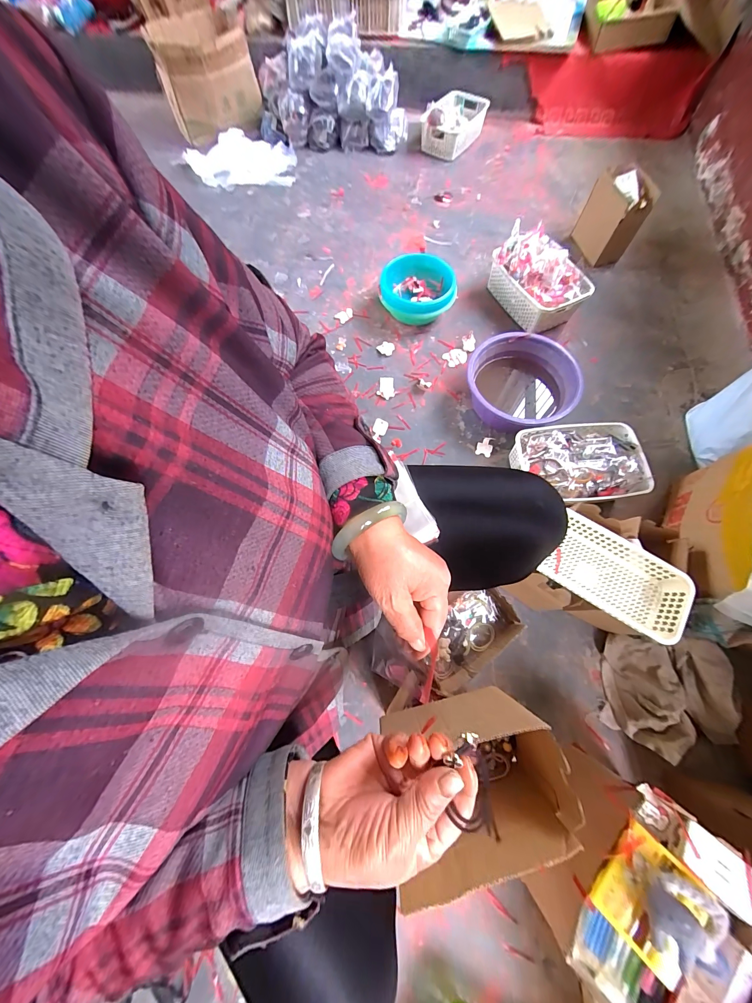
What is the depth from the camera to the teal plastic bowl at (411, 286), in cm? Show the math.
Edges: (378, 289), (457, 289)
Actual size across the line of sight: about 25.2 cm
Size in the image = 457 - 378 = 79 px
Focal length: about 320 px
Depth = focal length * actual size / size in the image = 320 * 25.2 / 79 = 102.1 cm
